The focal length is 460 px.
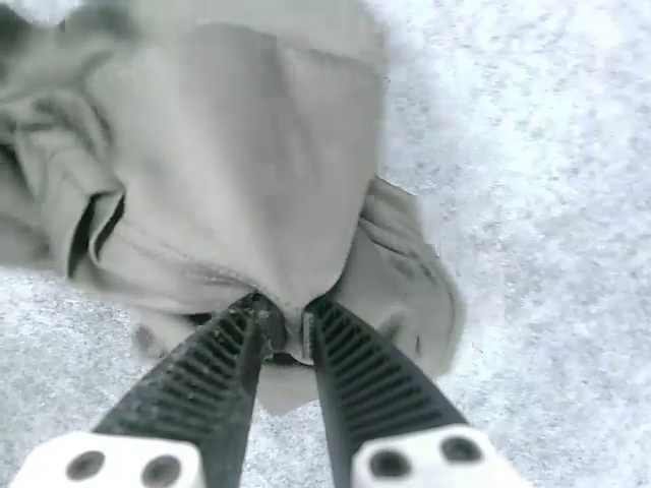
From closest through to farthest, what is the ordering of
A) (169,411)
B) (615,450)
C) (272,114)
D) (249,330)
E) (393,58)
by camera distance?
(169,411) → (249,330) → (272,114) → (393,58) → (615,450)

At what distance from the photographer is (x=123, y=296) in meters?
0.161

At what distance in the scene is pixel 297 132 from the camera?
0.500 ft

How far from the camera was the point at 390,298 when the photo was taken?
0.175m

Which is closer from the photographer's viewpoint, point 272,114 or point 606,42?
point 272,114

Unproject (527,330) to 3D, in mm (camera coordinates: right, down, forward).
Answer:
(107, 48, 239)

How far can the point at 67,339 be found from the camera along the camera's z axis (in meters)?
0.228

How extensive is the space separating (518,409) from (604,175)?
130 mm

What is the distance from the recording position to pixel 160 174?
146 mm

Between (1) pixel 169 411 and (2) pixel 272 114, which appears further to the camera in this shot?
(2) pixel 272 114

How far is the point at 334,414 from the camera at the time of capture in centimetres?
9.2

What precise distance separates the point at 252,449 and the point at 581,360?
0.598 feet

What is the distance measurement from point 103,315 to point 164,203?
10.9 cm

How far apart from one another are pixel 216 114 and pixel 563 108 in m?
0.155

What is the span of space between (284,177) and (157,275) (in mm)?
53

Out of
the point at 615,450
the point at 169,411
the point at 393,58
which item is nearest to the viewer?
the point at 169,411

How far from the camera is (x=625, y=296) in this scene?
0.235 m

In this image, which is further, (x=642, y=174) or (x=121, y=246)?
(x=642, y=174)

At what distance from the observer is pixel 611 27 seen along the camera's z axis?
195 mm

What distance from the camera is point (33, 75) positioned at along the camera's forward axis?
6.55 inches

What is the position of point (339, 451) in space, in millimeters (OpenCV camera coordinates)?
(4, 40, 86)

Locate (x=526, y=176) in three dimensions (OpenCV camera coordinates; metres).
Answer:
(0.095, -0.028, 0.214)

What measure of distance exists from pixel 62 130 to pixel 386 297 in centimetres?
12.9
